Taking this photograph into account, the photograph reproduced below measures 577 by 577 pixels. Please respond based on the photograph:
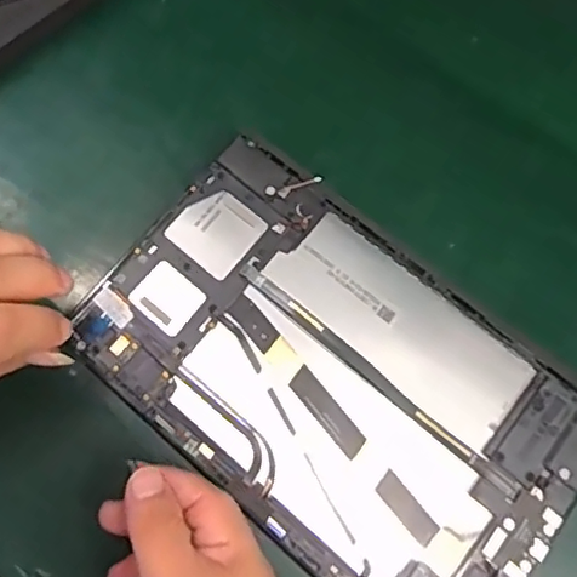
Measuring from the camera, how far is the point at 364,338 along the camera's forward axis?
36.9 cm

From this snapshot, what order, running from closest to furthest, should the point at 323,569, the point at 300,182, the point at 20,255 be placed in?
the point at 20,255, the point at 323,569, the point at 300,182

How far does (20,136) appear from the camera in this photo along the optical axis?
1.272 ft

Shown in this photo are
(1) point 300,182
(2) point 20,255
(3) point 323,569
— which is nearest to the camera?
(2) point 20,255

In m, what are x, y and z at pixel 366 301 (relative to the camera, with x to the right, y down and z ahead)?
(0.039, 0.005, 0.374)

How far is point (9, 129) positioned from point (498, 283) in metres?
0.30

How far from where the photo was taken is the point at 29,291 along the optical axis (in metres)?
0.28

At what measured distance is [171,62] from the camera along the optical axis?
0.42 meters

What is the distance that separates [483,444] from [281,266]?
5.10 inches

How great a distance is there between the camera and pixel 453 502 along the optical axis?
0.36 m

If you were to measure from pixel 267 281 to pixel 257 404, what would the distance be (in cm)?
6.3

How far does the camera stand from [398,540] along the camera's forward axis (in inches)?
13.80

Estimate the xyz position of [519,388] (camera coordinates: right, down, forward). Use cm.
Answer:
(11.1, 4.7, 37.0)

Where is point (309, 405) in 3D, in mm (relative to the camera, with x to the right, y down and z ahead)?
(8, 57, 358)

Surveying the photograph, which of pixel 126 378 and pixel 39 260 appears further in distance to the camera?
pixel 126 378

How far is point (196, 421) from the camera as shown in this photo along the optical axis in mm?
348

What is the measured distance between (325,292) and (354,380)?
0.152 ft

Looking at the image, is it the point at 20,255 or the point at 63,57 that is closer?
the point at 20,255

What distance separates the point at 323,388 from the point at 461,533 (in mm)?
89

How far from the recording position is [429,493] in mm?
356

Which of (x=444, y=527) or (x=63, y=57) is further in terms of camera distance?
(x=63, y=57)

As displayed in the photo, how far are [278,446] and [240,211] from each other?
0.12 m

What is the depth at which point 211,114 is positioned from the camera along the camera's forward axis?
1.383ft
